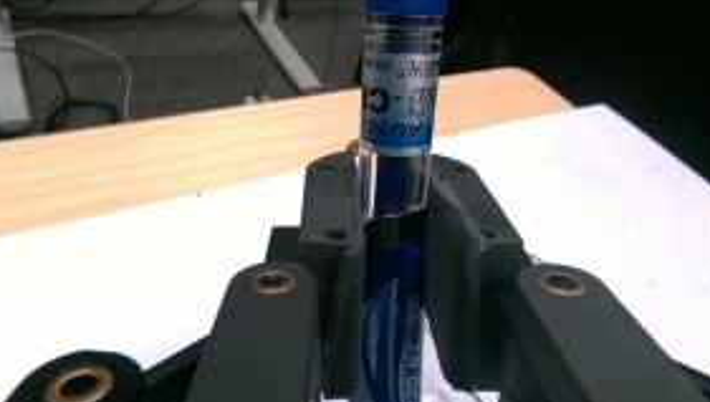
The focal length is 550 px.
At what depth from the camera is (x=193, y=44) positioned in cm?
156.6

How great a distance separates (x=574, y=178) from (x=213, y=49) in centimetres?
135.3

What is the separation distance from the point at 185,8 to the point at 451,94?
1.426 m

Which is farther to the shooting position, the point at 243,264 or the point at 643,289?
the point at 643,289

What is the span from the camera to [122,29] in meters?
1.535

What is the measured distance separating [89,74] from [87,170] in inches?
46.11

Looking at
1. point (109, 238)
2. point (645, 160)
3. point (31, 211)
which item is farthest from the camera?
point (645, 160)

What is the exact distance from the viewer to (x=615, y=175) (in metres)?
0.434

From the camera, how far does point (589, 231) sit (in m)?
0.378

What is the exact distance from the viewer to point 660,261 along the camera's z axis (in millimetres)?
373

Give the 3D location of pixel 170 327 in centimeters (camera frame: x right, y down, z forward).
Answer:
(-8.7, 5.9, 25.7)

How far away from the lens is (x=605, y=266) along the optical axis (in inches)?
14.05

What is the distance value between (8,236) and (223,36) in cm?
146.3

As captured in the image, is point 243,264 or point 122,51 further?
point 122,51

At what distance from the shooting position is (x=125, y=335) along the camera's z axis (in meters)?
0.249

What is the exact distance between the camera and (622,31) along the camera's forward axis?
3.073 feet

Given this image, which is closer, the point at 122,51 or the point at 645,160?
the point at 645,160

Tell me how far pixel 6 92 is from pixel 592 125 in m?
1.225

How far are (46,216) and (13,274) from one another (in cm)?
5.7

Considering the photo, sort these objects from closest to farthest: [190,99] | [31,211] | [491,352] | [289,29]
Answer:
[491,352] → [31,211] → [190,99] → [289,29]

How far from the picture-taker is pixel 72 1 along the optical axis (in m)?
1.570

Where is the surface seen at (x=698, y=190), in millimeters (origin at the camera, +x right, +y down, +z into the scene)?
(280, -8, 448)

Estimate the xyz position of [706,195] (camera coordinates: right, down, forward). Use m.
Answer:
(0.286, -0.004, 0.447)
